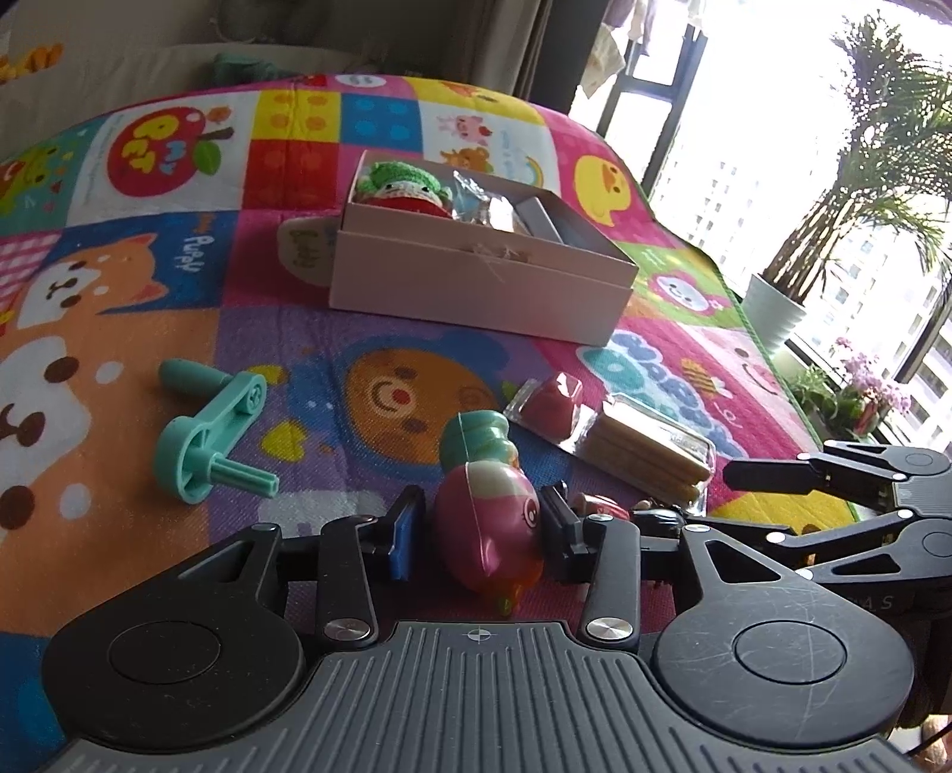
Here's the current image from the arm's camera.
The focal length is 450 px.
[INFO] the pink pig toy located at (x=487, y=505) real width (meters): 0.029
[INFO] the teal plastic crank or the box nearer camera: teal plastic crank
[INFO] 3D distance between the teal plastic crank located at (x=193, y=446) and the pink pig toy located at (x=487, y=505) (meters): 0.102
